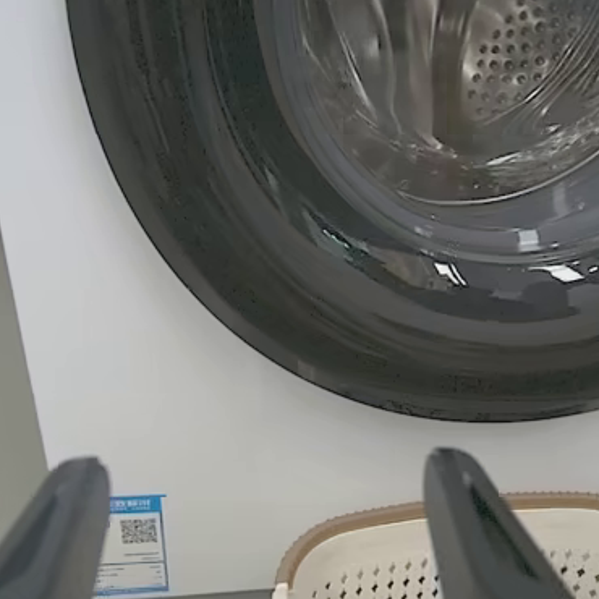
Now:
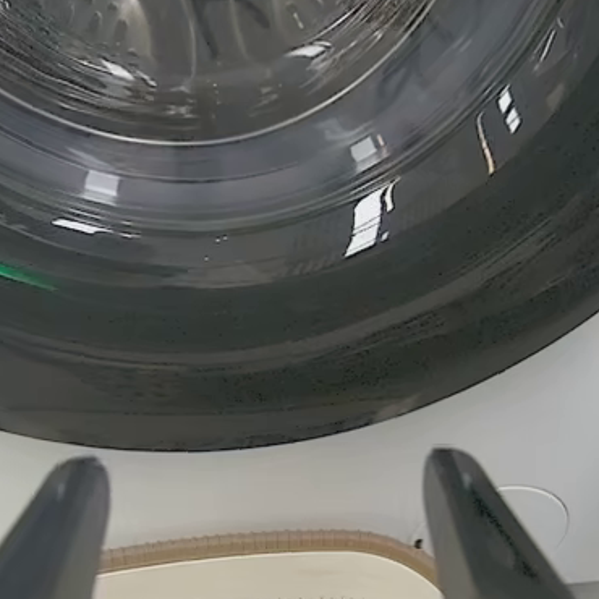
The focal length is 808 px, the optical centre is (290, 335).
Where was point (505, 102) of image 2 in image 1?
out of view
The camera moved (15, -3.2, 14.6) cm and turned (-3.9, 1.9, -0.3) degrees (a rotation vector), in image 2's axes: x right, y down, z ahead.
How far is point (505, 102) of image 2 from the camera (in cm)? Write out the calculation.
Match in image 1: out of view, so can't triangulate
Estimated depth ≈ 32.0 cm
